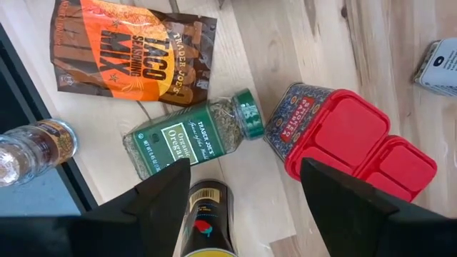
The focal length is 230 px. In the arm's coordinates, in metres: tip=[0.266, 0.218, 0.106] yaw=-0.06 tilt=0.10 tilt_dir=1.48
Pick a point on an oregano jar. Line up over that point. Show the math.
Oregano jar: at (193, 139)
Where the gripper would land: (241, 126)
Error right in the picture: about -0.037 m
Error up in the picture: about -0.008 m
Picture right, in the arm's axes = (cos(yaw), sin(yaw)) = (cos(-0.06), sin(-0.06)) = (0.998, -0.060)
Picture up, in the arm's axes = (-sin(yaw), cos(yaw)) = (0.060, 0.998)
Move = error right * picture right + error up * picture up = -0.037 * (0.998, -0.060) + (-0.008) * (0.060, 0.998) = (-0.037, -0.006) m
Goal = tip + move = (0.266, 0.218) + (-0.037, -0.006) = (0.229, 0.212) m
Distance to move = sqrt((-0.037)^2 + (-0.006)^2) = 0.037 m
Lined up before moving (within 0.02 m)? 0.037 >= 0.02, so no
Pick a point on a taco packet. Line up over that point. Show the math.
Taco packet: at (129, 50)
Where the gripper would land: (241, 126)
Error right in the picture: about -0.090 m
Error up in the picture: about 0.059 m
Picture right, in the arm's axes = (cos(yaw), sin(yaw)) = (cos(-0.06), sin(-0.06)) = (0.998, -0.060)
Picture up, in the arm's axes = (-sin(yaw), cos(yaw)) = (0.060, 0.998)
Move = error right * picture right + error up * picture up = -0.090 * (0.998, -0.060) + 0.059 * (0.060, 0.998) = (-0.086, 0.064) m
Goal = tip + move = (0.266, 0.218) + (-0.086, 0.064) = (0.180, 0.282) m
Distance to move = sqrt((-0.086)^2 + 0.064^2) = 0.107 m
Lined up before moving (within 0.02 m)? 0.107 >= 0.02, so no
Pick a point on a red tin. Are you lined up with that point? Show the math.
Red tin: at (343, 135)
Where the gripper would land: (241, 126)
Error right in the picture: about 0.062 m
Error up in the picture: about 0.005 m (measured parallel to the ground, though from here the point appears below the landing spot)
Picture right, in the arm's axes = (cos(yaw), sin(yaw)) = (cos(-0.06), sin(-0.06)) = (0.998, -0.060)
Picture up, in the arm's axes = (-sin(yaw), cos(yaw)) = (0.060, 0.998)
Move = error right * picture right + error up * picture up = 0.062 * (0.998, -0.060) + 0.005 * (0.060, 0.998) = (0.062, 0.001) m
Goal = tip + move = (0.266, 0.218) + (0.062, 0.001) = (0.328, 0.219) m
Distance to move = sqrt(0.062^2 + 0.001^2) = 0.062 m
Lined up (within 0.02 m)? 0.062 >= 0.02, so no
